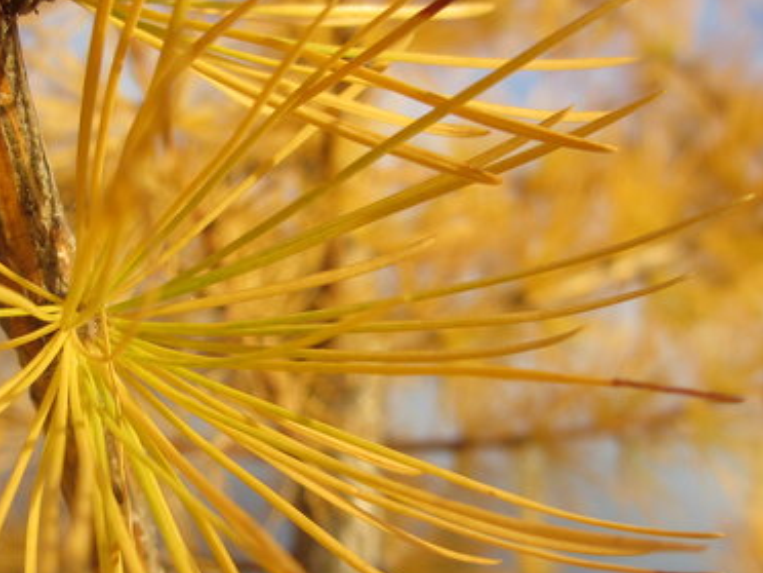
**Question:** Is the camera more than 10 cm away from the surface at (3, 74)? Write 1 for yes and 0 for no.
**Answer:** 0

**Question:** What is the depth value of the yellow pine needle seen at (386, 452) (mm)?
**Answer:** Roughly 46 mm

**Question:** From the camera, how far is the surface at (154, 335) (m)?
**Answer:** Roughly 0.045 m

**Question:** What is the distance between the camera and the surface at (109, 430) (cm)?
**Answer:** Roughly 4.3 cm

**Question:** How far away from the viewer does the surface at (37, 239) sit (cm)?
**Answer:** Roughly 4.4 cm

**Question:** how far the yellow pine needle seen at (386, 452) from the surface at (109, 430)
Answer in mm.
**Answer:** Roughly 13 mm

